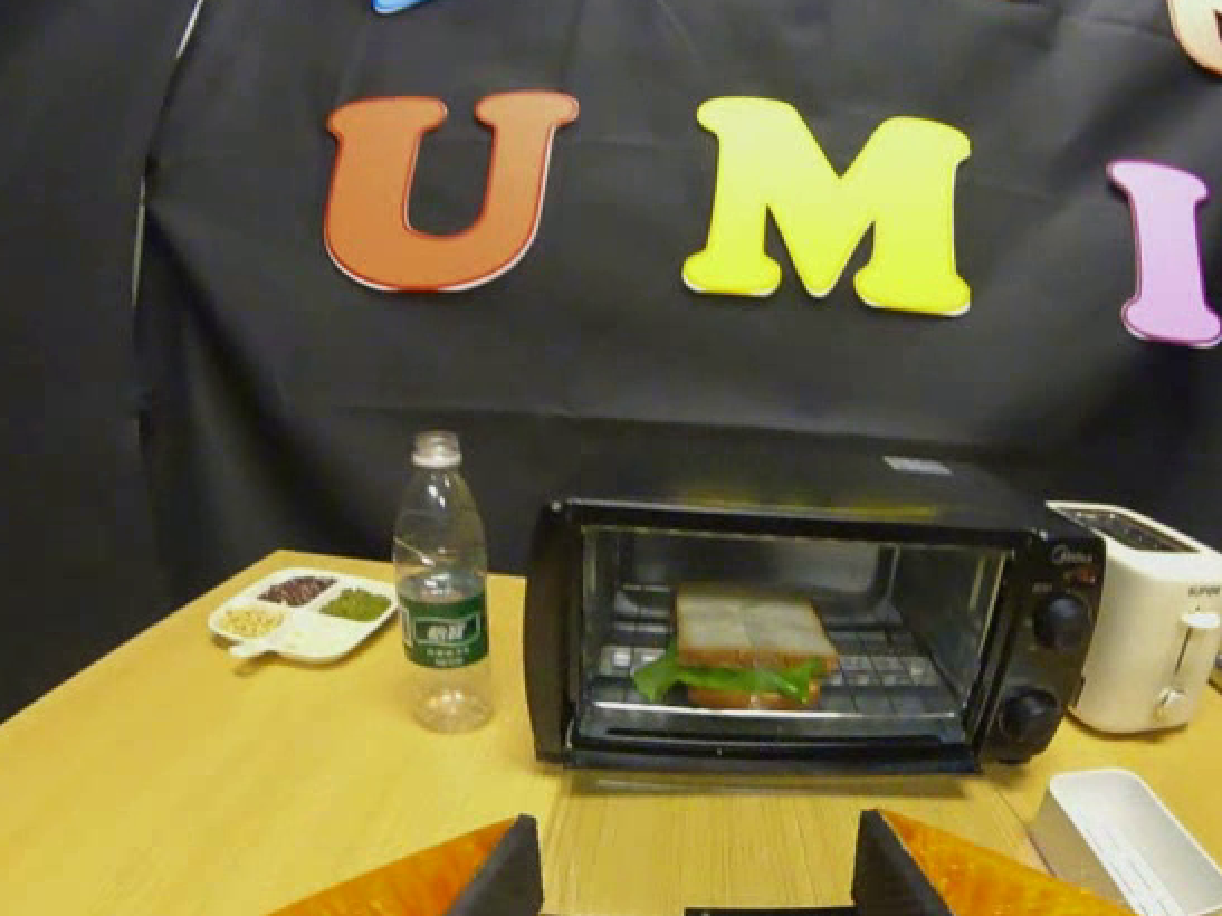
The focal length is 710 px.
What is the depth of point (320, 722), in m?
0.411
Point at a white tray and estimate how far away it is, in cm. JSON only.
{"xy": [282, 626], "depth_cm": 49.5}
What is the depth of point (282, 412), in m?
0.725
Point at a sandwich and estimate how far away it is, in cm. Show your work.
Location: (749, 660)
Opposite edges: (675, 642), (839, 660)
Apparent size = √((839 - 675)² + (660 - 642)²) = 165 px
True size ≈ 9.9 cm
Distance = focal length · true size / apparent size = 710 · 9.9 / 165 = 42.6 cm
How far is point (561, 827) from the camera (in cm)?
35.2
